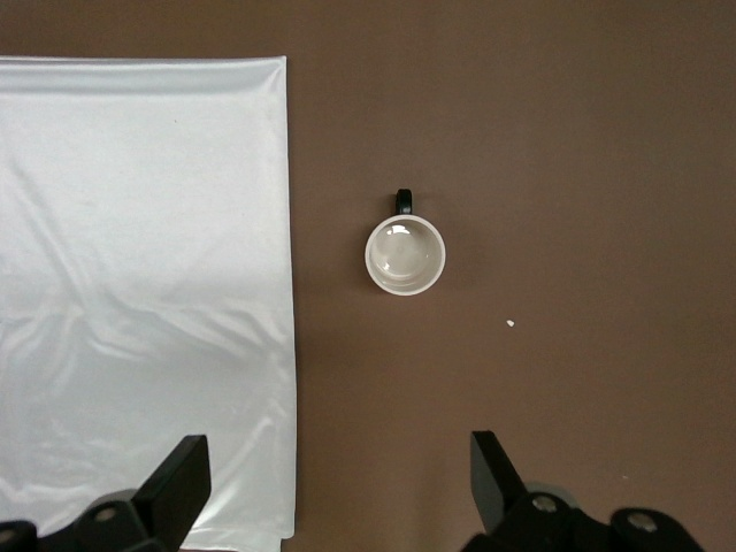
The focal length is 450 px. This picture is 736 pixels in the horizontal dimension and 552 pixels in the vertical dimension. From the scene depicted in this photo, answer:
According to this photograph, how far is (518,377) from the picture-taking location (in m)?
0.64

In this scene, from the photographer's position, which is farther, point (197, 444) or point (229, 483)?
point (229, 483)

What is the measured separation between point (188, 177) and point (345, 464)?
1.523ft

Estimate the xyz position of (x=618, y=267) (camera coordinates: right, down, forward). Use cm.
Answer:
(34.4, -1.5, 61.5)

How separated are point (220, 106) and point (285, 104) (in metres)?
0.09

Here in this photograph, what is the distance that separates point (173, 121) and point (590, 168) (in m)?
0.56

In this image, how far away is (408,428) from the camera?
64.7cm

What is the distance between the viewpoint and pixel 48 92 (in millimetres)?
585

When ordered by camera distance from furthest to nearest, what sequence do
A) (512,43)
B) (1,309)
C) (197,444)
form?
(1,309), (512,43), (197,444)

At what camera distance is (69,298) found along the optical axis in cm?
62.0

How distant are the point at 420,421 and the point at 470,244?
0.27 meters

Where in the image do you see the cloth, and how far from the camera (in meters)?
[138, 288], 0.619 meters

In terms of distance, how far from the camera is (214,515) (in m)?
0.66

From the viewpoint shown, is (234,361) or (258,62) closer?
(258,62)

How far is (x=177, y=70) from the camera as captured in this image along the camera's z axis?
0.58 meters

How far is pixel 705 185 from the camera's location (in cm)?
60.0

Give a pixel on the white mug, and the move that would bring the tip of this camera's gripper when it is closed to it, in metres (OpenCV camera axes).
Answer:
[405,254], offset (0.058, -0.091, 0.447)

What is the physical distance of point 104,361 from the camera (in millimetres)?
633

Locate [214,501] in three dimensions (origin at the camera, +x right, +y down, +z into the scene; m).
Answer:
(-0.233, 0.334, 0.658)
